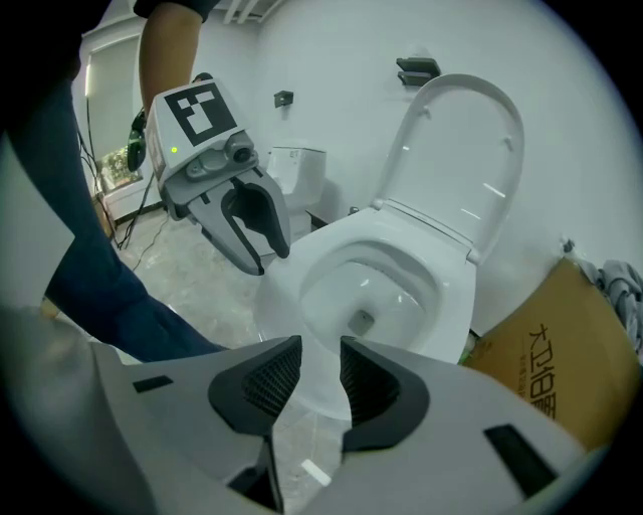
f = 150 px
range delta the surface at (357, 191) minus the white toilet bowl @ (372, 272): 39.6 cm
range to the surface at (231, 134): 10.2 cm
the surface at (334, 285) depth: 40.1 cm
